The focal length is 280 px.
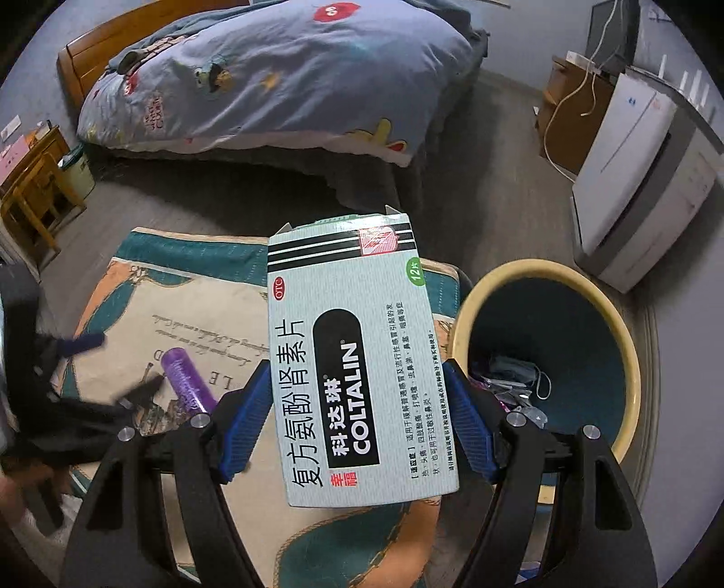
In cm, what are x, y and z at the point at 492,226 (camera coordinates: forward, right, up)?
(66.2, 35.4, 18.4)

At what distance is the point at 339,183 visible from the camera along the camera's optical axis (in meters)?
0.47

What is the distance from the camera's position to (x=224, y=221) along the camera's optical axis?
67.1 cm

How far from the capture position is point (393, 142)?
12.22 inches

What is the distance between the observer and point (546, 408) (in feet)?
1.12

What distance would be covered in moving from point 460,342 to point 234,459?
0.20 metres

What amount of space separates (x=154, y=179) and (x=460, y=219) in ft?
3.71

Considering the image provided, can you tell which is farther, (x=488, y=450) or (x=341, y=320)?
(x=341, y=320)

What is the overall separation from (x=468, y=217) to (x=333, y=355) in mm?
686

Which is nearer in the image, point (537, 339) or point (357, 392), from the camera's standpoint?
point (357, 392)

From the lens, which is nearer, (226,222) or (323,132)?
(323,132)

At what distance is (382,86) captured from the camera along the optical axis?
10.55 inches

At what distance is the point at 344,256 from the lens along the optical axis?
122 millimetres

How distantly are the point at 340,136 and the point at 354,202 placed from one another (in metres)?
0.17

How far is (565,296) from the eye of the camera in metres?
0.27

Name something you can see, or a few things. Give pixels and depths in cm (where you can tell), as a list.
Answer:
- wooden stool (36, 195)
- pale green Coltalin medicine box (358, 362): 10.3 cm
- yellow-rimmed teal trash bin (471, 317): 23.1 cm
- blue cartoon duvet (272, 77): 34.1 cm
- white appliance (634, 158)

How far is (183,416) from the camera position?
0.21 metres

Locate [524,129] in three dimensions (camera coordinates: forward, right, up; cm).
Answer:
(108.4, 87.8, 88.3)
